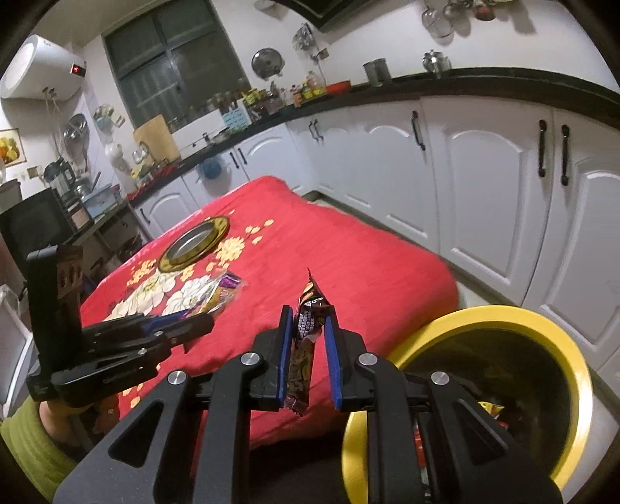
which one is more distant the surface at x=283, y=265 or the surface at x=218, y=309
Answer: The surface at x=283, y=265.
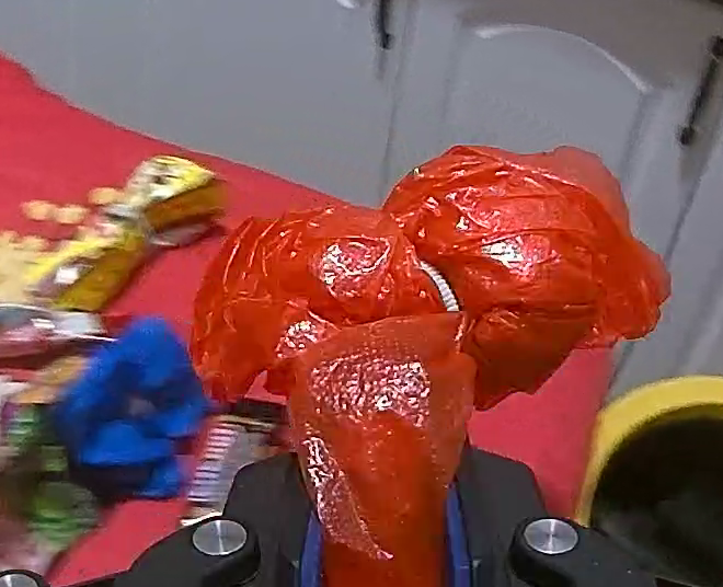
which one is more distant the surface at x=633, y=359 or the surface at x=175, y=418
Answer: The surface at x=633, y=359.
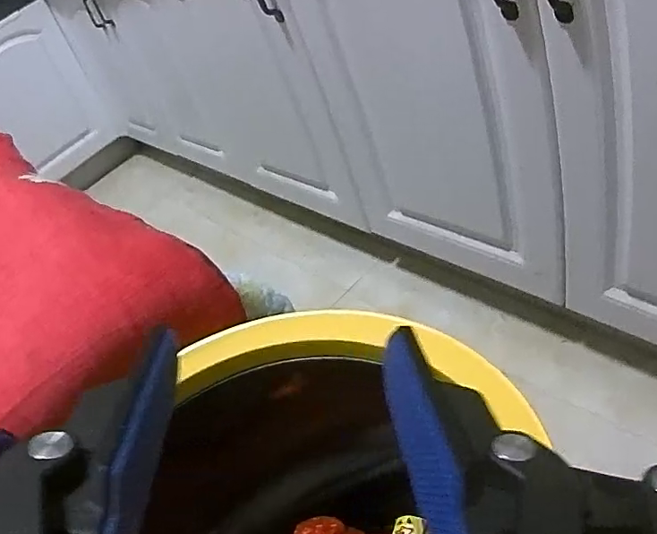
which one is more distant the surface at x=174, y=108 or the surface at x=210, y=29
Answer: The surface at x=174, y=108.
